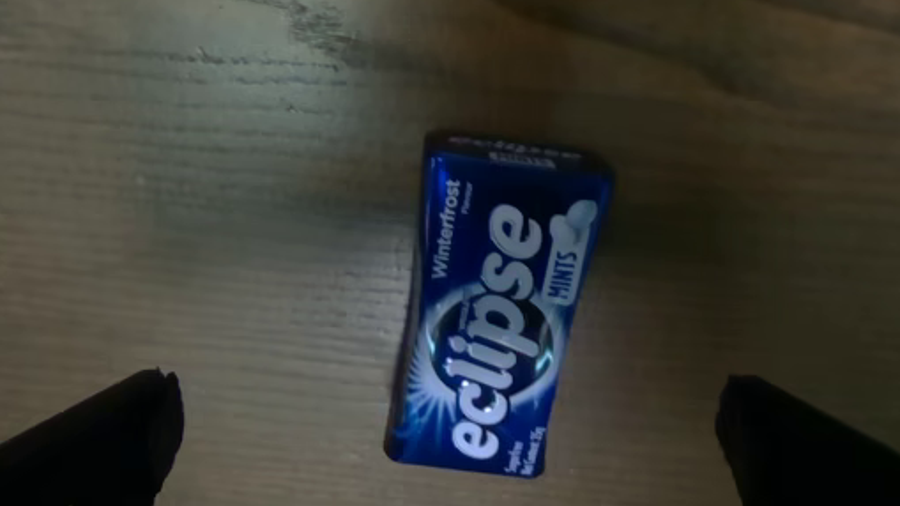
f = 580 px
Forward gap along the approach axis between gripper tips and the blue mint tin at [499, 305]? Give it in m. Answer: In the pointing direction, the distance still to close between the jaws and the blue mint tin at [499, 305] is 0.021 m.
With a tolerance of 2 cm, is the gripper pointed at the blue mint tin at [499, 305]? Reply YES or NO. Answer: YES
